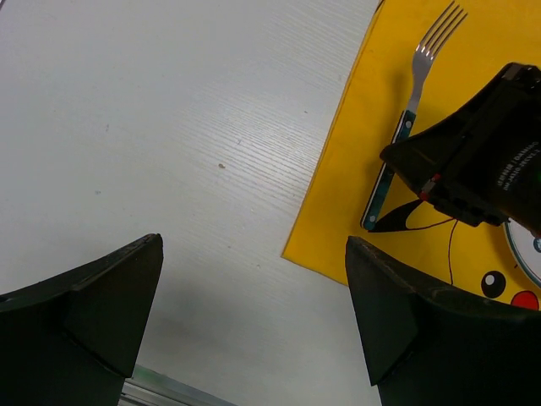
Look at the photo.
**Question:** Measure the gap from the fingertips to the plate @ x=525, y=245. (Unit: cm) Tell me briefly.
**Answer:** 35.1 cm, roughly.

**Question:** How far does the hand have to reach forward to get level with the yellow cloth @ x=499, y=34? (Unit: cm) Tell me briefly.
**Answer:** 29.2 cm forward.

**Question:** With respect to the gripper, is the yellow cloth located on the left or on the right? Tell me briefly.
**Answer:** From what I can see, right.

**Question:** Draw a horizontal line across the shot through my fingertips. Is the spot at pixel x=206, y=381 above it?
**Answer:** No.

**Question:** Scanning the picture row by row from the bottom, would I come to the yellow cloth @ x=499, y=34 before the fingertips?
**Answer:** No.

